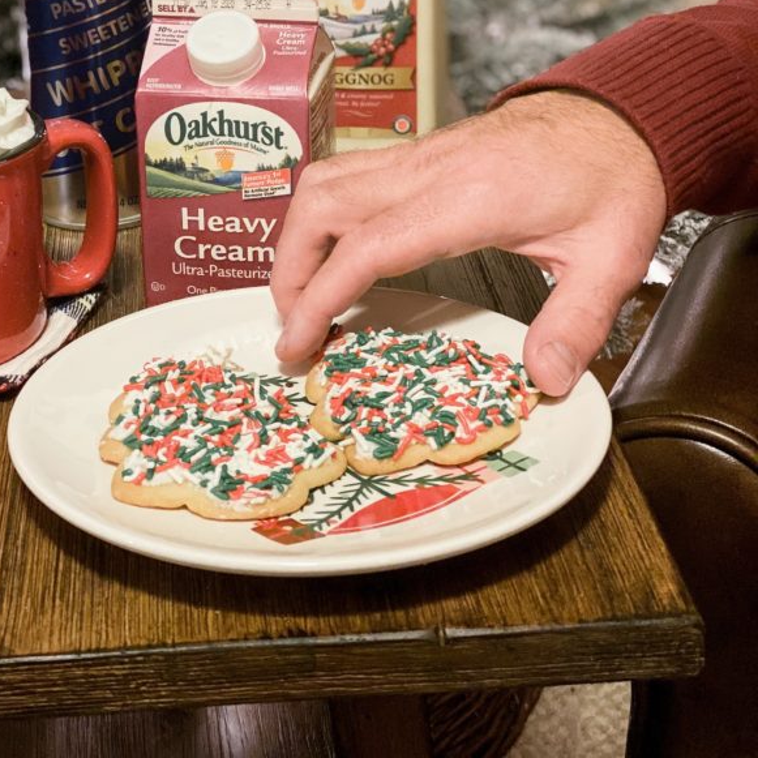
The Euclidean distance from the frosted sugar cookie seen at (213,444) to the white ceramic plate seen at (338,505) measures 5.2cm.
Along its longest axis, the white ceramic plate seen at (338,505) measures 21.1cm.
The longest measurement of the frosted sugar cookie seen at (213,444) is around 8.7cm.
